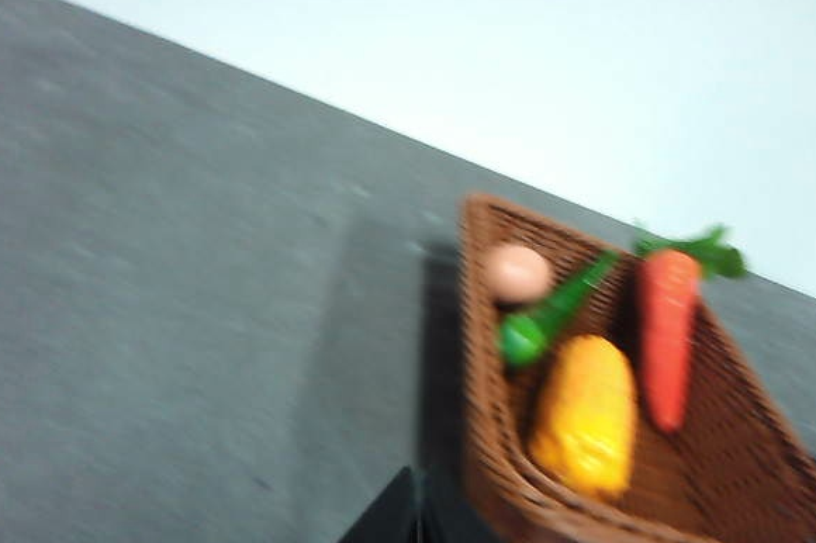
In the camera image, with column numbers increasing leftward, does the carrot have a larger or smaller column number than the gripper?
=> smaller
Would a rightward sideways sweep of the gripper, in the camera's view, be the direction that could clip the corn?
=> yes
